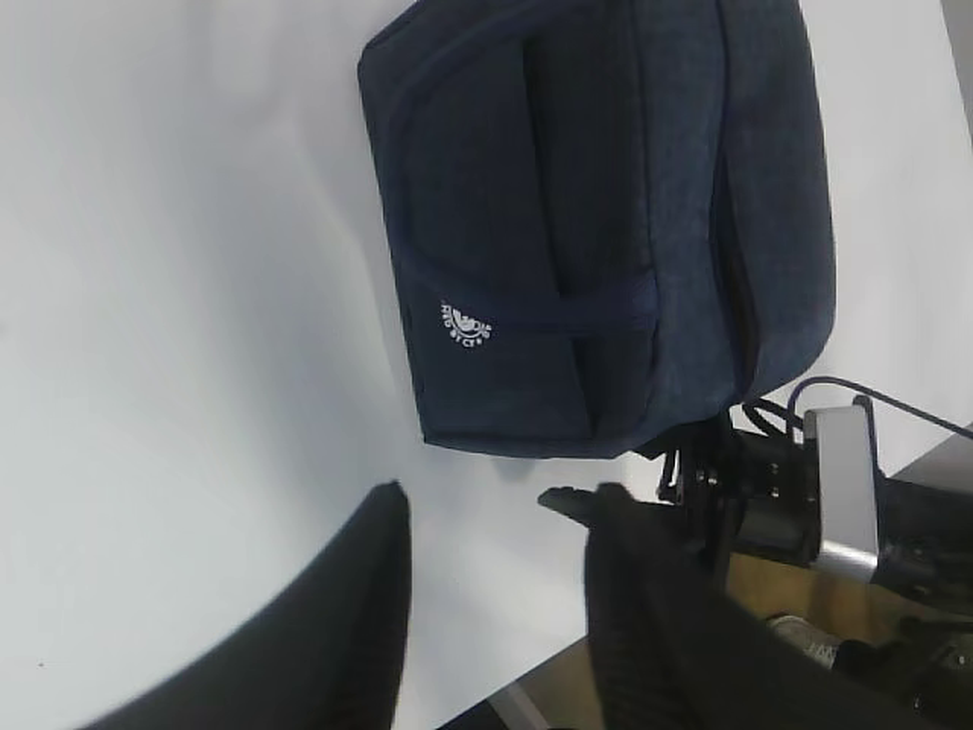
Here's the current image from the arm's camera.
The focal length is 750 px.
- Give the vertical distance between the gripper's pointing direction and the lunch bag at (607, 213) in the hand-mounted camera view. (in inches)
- up by 0.7 in
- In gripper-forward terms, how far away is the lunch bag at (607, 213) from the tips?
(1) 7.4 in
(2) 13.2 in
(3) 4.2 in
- (1) 7.4 in
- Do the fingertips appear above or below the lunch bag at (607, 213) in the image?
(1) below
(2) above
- (1) below
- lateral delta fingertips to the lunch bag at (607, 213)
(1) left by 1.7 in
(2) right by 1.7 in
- (2) right by 1.7 in
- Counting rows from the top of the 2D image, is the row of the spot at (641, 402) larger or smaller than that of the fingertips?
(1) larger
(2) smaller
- (2) smaller
